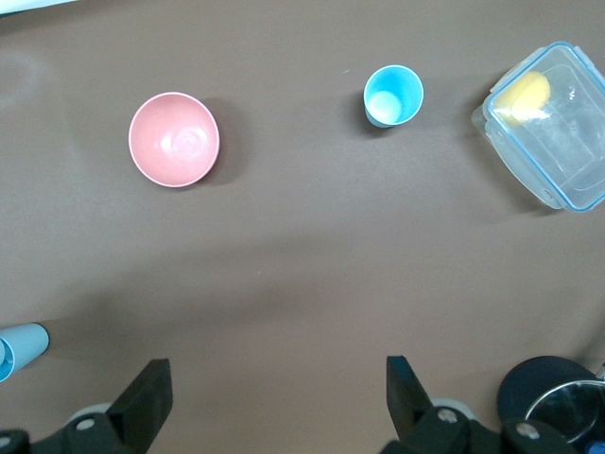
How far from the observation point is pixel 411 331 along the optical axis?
0.58 metres

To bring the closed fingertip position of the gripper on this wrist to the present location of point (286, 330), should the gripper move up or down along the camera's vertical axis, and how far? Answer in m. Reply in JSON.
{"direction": "down", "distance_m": 0.106}

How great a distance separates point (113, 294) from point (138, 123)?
286mm

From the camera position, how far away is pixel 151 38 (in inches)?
22.23

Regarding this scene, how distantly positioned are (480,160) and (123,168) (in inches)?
22.04

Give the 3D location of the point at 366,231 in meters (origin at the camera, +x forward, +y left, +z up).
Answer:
(0.571, -0.096, -0.004)

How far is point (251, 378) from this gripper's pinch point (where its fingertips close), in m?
0.49

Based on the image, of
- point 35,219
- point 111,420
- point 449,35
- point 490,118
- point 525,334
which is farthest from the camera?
point 35,219

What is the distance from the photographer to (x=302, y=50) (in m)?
0.55

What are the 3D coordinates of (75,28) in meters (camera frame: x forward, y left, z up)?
(0.571, 0.362, 0.315)

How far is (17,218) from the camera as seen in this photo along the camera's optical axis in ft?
2.00

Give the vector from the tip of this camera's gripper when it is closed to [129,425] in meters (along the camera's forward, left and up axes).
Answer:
(-0.049, 0.045, -0.002)

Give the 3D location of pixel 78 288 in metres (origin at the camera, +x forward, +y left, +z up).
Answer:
(0.613, 0.382, -0.101)

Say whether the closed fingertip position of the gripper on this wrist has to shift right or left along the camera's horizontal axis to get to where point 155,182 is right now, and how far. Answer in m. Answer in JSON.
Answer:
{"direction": "left", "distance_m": 0.210}

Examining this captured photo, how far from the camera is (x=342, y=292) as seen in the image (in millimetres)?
582

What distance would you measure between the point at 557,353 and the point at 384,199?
365 millimetres

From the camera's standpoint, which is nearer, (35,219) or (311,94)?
(311,94)

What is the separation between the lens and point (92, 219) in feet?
1.97

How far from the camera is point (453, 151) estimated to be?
550mm

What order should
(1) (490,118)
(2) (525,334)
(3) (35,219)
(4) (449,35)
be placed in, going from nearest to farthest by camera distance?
(1) (490,118) → (4) (449,35) → (2) (525,334) → (3) (35,219)

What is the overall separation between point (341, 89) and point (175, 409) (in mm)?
593

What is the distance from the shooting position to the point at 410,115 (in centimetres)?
48.2

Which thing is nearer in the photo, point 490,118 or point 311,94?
point 490,118

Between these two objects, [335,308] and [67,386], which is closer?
[335,308]

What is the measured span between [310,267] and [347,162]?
0.17 meters

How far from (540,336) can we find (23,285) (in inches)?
33.68

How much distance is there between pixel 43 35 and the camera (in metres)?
0.58
